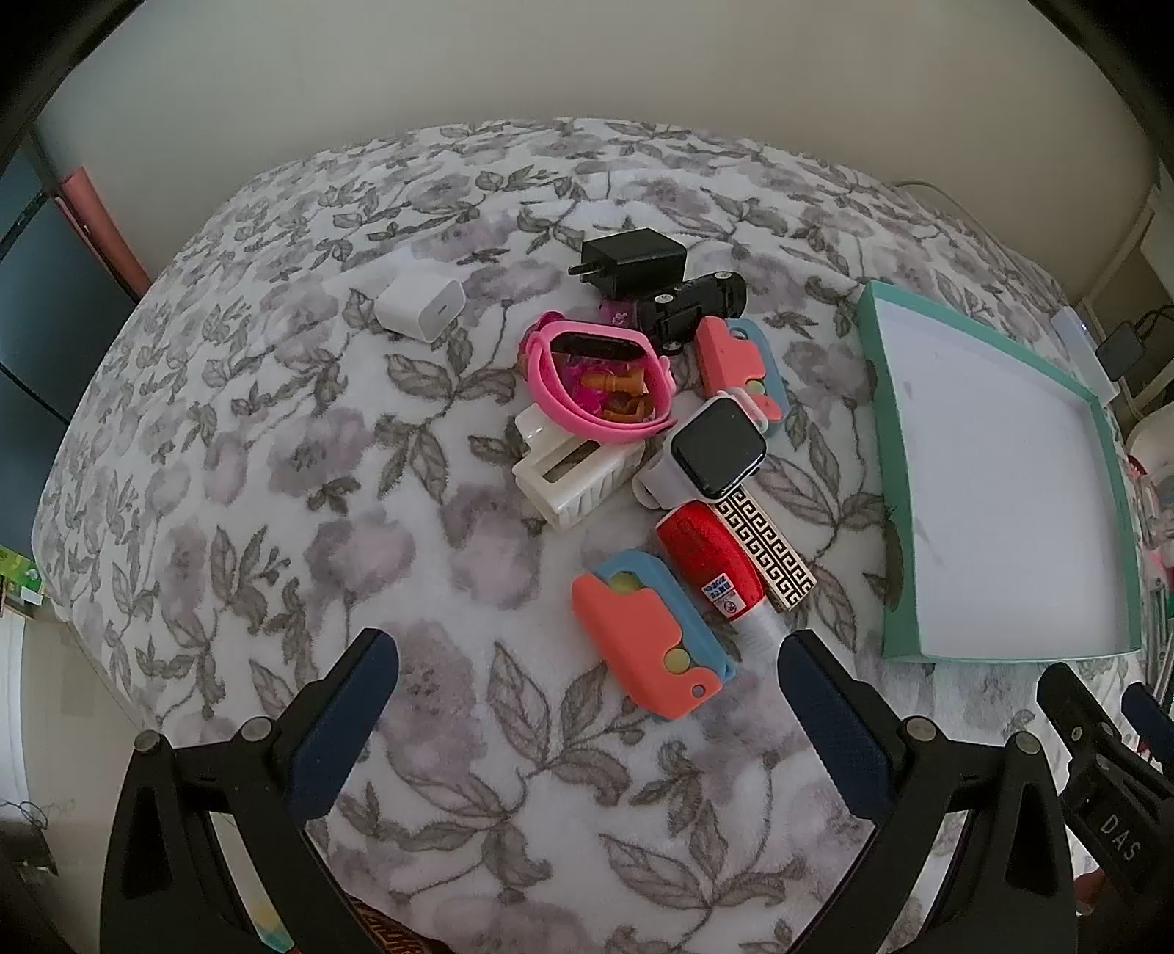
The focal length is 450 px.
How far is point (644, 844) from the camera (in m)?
0.149
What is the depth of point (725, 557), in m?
0.172
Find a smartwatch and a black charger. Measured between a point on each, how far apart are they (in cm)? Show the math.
Smartwatch: pixel (715, 448), depth ≈ 16.7 cm
Black charger: pixel (633, 263), depth ≈ 22.1 cm
Offset in the image plane ≈ 11.3 cm
Depth offset = 22.1 − 16.7 = 5.4 cm
Distance = √(offset in the image plane² + depth offset²) = √(11.3² + 5.4²) = 12.5 cm
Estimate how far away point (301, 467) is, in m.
0.223
